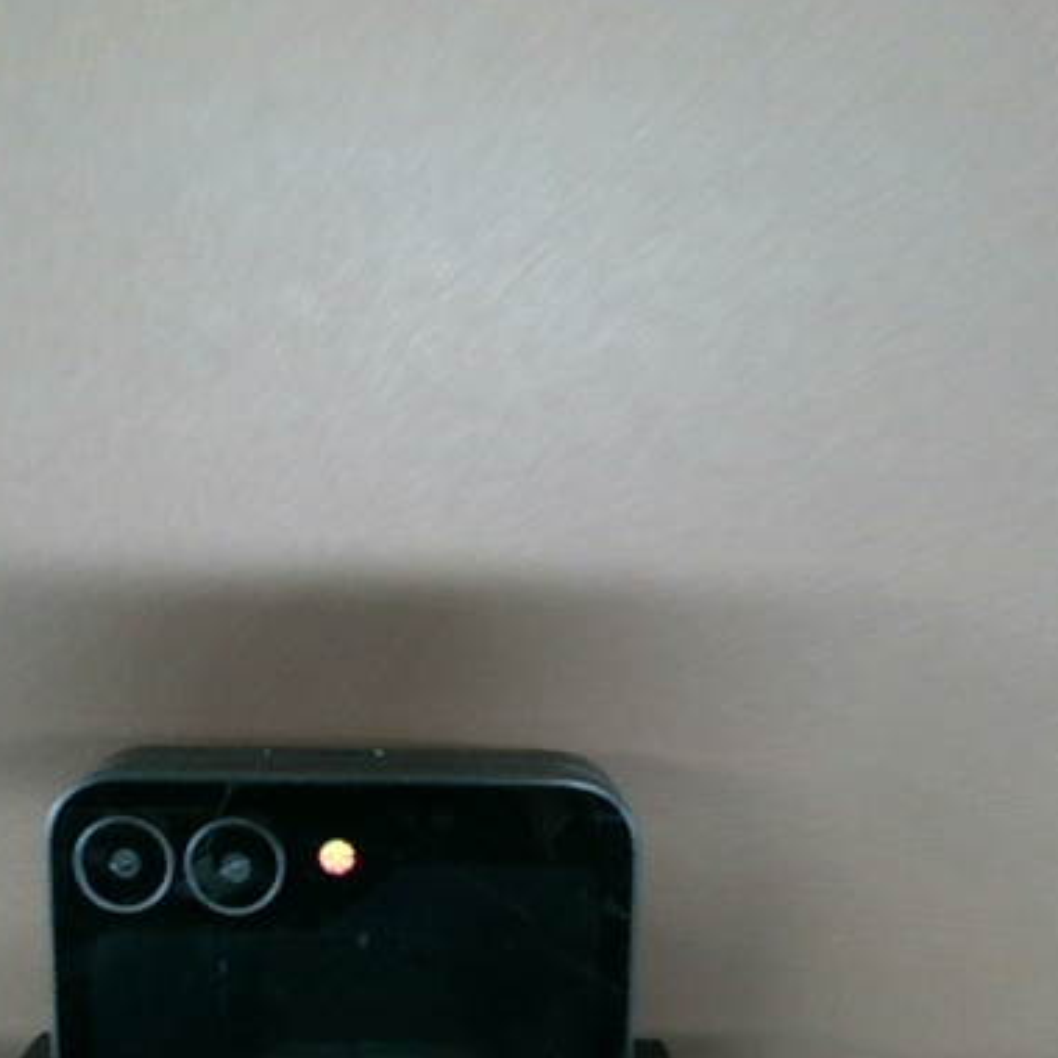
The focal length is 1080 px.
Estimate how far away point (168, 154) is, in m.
0.137
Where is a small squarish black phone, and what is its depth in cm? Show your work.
Position in the image: (343, 967)
Endpoints: (57, 1038), (627, 1038)
Apparent size = 627 - 57 = 570 px
Physical size ~ 7.0 cm
Distance from the camera = focal length * physical size / apparent size = 1080 * 7.0 / 570 = 13.3 cm
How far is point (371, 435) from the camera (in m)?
0.144
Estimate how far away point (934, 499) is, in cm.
14.6
